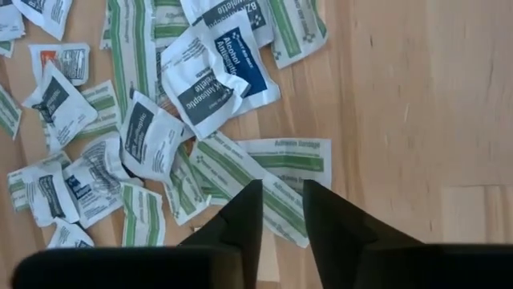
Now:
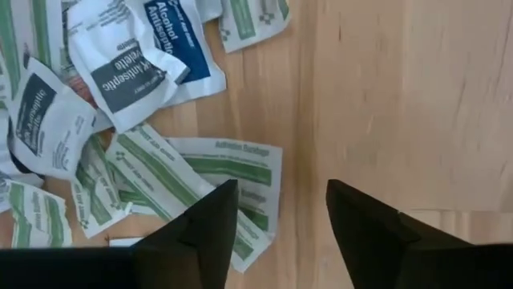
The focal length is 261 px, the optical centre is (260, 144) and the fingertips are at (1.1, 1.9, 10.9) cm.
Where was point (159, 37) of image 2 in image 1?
[226, 63]
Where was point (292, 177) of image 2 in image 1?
[341, 163]
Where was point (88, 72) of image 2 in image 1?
[175, 96]
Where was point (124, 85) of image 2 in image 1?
[202, 103]
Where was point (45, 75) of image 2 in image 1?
[145, 102]
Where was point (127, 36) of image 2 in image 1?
[203, 66]
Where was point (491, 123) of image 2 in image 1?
out of view
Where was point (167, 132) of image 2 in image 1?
[236, 137]
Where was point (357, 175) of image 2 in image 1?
[399, 158]
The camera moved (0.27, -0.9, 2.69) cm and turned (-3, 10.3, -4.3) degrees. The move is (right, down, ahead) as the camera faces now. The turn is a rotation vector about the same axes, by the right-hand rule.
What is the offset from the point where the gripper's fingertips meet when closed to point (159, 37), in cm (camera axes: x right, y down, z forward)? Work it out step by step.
Same point in image 1: (226, 63)
Lens distortion: small
With the camera's turn undone = (226, 63) rotated by (3, -10.3, 4.3) degrees = (183, 40)
Parallax in x = 183 - 159 = 24 px
Pixels from centre = 183 - 260 = -77 px
Depth = (focal length · move right - pixels from centre · move ahead) / parallax = (261 · 0.27 - (-77) · 2.69) / 24 = (70.47 - (-207.13)) / 24 = 277.6 / 24 = 11.6 cm
Right of the camera = (x - centre x) · depth / focal length = (159 - 260) · 11.6 / 261 = -4.5 cm
Down from the camera = (y - centre y) · depth / focal length = (37 - 144) · 11.6 / 261 = -4.8 cm
Offset = (right, down, depth) - fingertips = (-4.5, -4.8, 11.6) - (1.1, 1.9, 10.9) = (-5.6, -6.7, 0.7) cm
Between the fingers? no
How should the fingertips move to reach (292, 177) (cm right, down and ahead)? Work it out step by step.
Same point in image 1: (341, 163)
Lens distortion: small
With the camera's turn undone = (341, 163) rotated by (3, -10.3, 4.3) degrees = (291, 153)
Parallax in y = 153 - 177 = -24 px
Pixels from centre = 153 - 144 = 9 px
Depth = (focal length · move down - pixels from centre · move ahead) / parallax = (261 · (-0.9) - 9 · 2.69) / (-24) = (-234.9 - 24.21) / (-24) = -259.11 / (-24) = 10.8 cm
Right of the camera = (x - centre x) · depth / focal length = (292 - 260) · 10.8 / 261 = 1.3 cm
Down from the camera = (y - centre y) · depth / focal length = (177 - 144) · 10.8 / 261 = 1.4 cm
Offset = (right, down, depth) - fingertips = (1.3, 1.4, 10.8) - (1.1, 1.9, 10.9) = (0.2, -0.5, -0.1) cm
Between the fingers? yes
